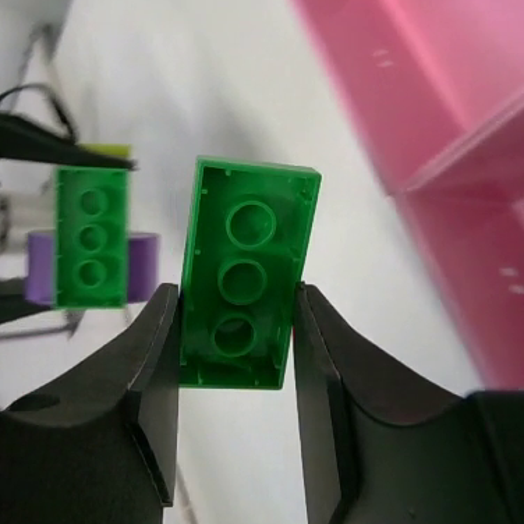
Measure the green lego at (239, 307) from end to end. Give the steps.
Physical size ~ 5.6 cm
Opposite edges: (229, 387), (259, 165)
Size in pixels = sqrt((259 - 229)**2 + (387 - 165)**2) = 224 px
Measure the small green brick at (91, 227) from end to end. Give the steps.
Physical size ~ 6.3 cm
Opposite edges: (91, 167), (91, 307)
Size in pixels = 307 - 167 = 140 px
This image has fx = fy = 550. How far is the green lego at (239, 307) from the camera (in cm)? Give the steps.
Distance = focal length * physical size / size in pixels = 550 * 5.6 / 224 = 13.8 cm
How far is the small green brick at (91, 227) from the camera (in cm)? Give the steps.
Distance = focal length * physical size / size in pixels = 550 * 6.3 / 140 = 24.8 cm
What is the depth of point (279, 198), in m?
0.14
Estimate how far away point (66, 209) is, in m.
0.24
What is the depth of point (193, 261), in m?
0.14
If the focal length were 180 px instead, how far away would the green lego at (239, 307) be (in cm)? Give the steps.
Distance = focal length * physical size / size in pixels = 180 * 5.6 / 224 = 4.5 cm
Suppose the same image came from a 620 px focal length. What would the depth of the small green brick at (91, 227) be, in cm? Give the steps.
Distance = focal length * physical size / size in pixels = 620 * 6.3 / 140 = 27.9 cm
